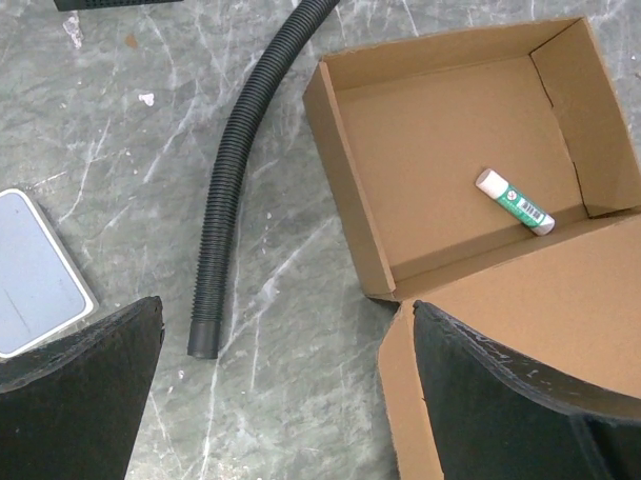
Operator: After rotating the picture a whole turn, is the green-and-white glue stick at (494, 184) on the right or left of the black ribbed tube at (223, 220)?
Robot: Right.
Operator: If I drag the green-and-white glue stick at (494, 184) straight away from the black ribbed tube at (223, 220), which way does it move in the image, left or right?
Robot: Right.
